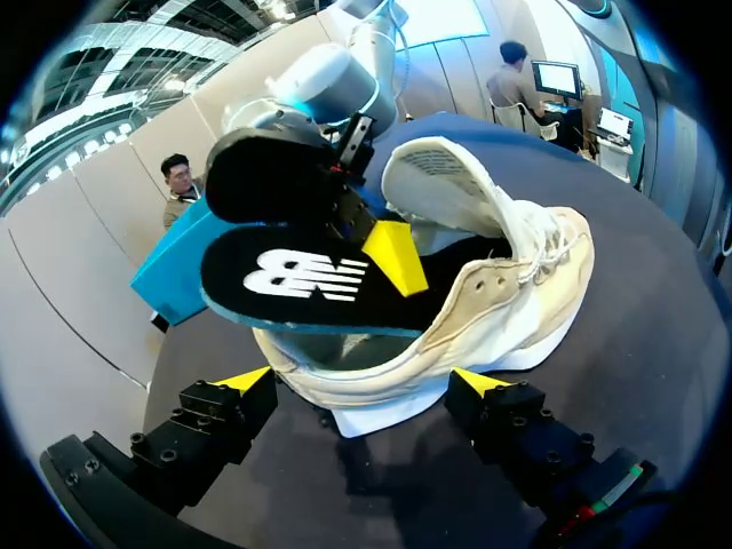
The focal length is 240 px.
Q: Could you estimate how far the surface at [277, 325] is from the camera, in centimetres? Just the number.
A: 8.1
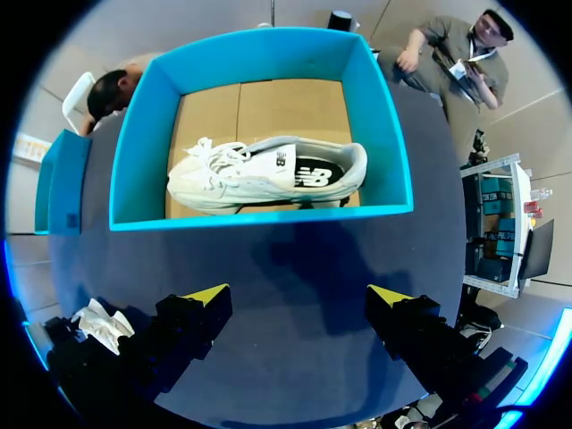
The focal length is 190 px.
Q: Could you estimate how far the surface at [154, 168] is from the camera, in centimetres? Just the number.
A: 24.8
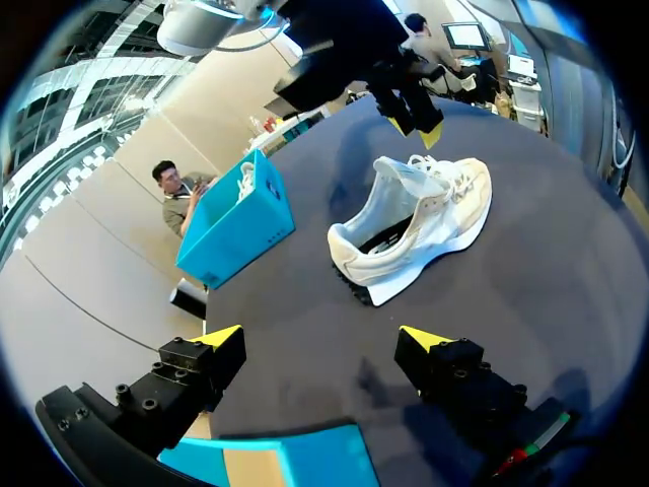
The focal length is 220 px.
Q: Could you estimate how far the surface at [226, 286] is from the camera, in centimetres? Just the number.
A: 52.8
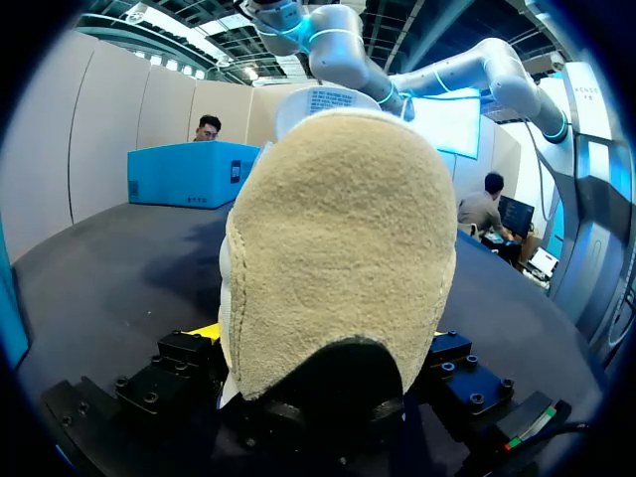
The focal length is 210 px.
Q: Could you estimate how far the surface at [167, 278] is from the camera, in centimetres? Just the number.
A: 16.3
